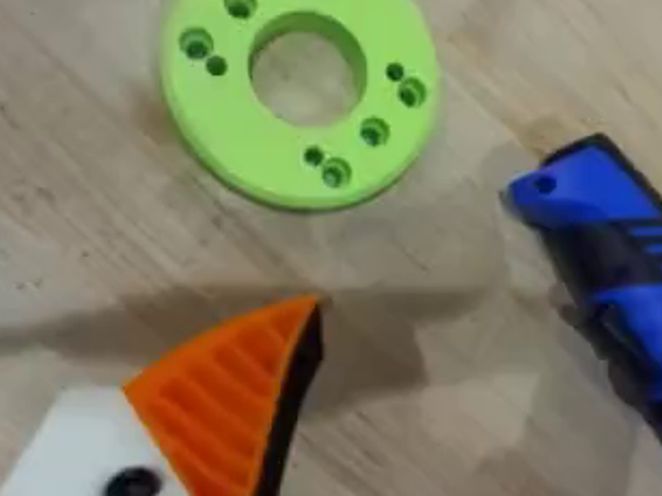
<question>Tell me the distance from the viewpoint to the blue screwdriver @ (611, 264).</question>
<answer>262 mm.</answer>
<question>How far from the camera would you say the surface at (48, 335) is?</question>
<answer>It's 263 mm away.</answer>
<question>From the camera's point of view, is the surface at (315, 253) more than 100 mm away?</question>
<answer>Yes</answer>
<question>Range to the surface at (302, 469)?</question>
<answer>The depth is 273 mm.</answer>
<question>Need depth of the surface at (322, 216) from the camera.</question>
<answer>I'd estimate 279 mm.</answer>
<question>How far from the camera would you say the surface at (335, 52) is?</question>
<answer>Roughly 282 mm.</answer>
